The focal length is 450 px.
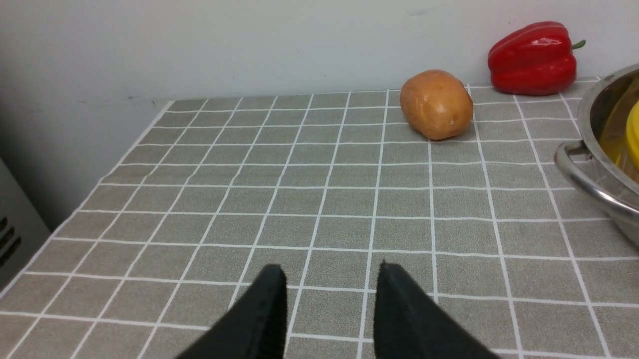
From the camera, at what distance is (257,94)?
0.603 m

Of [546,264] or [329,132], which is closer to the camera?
[546,264]

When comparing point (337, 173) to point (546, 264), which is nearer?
point (546, 264)

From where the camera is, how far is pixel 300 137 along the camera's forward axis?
496 mm

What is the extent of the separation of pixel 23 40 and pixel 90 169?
215 mm

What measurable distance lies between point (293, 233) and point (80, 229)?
0.654 feet

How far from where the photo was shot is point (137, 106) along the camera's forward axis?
2.107 ft

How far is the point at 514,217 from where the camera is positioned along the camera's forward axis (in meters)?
0.356

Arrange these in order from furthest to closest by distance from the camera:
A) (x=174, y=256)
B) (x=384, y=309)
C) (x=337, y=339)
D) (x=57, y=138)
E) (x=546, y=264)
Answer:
(x=57, y=138) > (x=174, y=256) > (x=546, y=264) > (x=337, y=339) > (x=384, y=309)

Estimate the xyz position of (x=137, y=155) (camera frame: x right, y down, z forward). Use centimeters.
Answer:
(-20.5, -3.3, 50.5)

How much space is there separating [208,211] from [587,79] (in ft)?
1.476

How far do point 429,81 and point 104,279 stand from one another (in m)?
0.339

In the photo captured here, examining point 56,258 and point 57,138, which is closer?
point 56,258

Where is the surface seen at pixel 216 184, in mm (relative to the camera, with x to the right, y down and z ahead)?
(-103, 0, 441)

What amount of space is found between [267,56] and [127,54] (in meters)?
0.188

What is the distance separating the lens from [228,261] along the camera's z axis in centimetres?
35.3

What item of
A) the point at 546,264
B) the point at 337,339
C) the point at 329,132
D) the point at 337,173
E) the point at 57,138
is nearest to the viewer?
the point at 337,339

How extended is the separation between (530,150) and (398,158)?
0.122 meters

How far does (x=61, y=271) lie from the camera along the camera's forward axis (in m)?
0.367

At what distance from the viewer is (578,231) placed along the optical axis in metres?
0.337

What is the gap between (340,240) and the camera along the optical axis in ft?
1.173

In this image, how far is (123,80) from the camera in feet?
2.029

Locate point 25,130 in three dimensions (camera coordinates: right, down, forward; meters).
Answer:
(-0.457, -0.085, 0.699)
